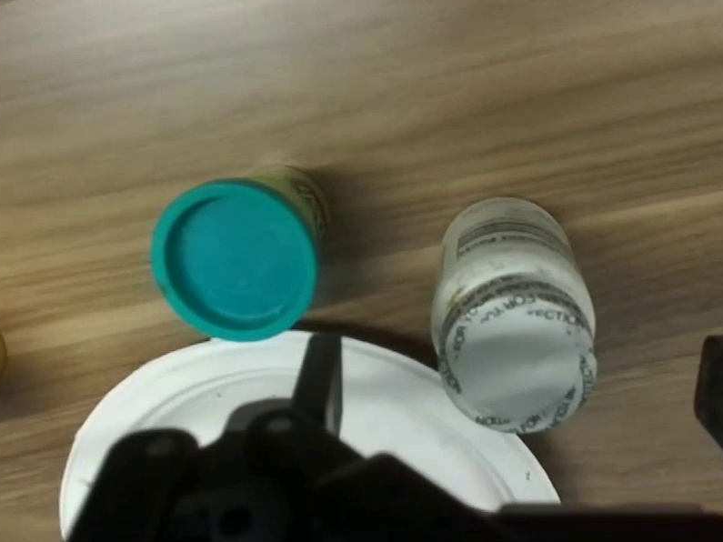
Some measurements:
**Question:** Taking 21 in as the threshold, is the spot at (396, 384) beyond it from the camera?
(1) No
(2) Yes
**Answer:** (1) No

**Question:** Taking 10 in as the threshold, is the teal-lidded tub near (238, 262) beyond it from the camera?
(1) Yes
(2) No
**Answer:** (2) No

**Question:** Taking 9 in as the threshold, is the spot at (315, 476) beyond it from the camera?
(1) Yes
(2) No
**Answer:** (2) No

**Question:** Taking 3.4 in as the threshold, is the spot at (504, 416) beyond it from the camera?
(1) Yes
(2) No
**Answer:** (1) Yes

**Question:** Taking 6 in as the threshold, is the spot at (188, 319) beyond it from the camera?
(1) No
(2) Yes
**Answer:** (2) Yes

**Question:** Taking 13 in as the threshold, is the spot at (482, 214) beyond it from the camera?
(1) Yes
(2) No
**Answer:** (2) No

